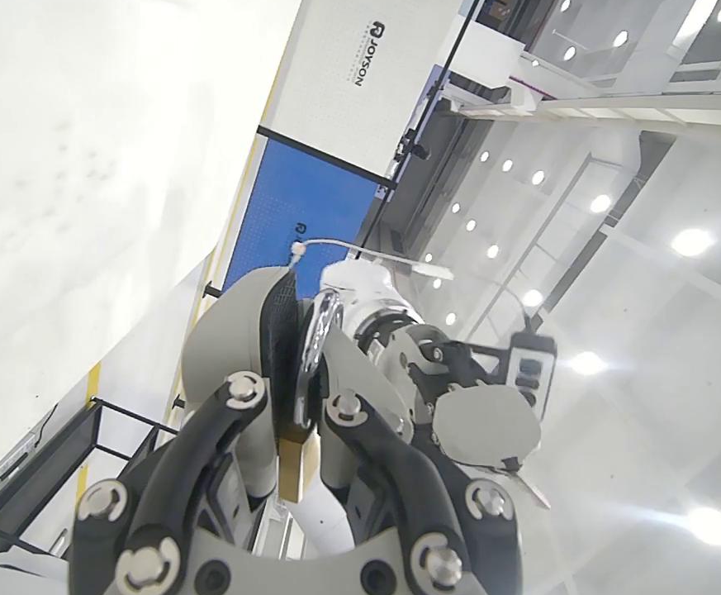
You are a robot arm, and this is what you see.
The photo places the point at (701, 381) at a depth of 6.5 m.
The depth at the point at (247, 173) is 3.2 m.
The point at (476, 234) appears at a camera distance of 11.4 m.
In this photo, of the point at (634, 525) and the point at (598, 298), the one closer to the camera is the point at (634, 525).
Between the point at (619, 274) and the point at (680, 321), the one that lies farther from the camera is the point at (619, 274).
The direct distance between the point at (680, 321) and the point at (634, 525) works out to 3.4 m.
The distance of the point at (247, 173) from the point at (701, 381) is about 7.4 m.
